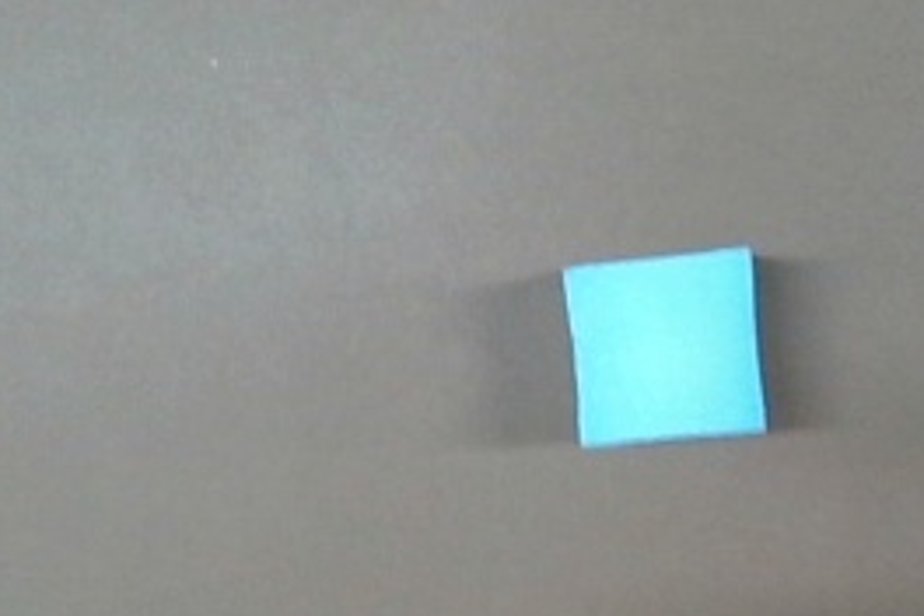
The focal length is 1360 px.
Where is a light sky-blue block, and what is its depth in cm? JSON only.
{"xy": [666, 362], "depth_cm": 44.1}
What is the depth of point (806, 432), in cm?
50.0
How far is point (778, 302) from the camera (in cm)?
49.4
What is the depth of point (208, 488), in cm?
51.4
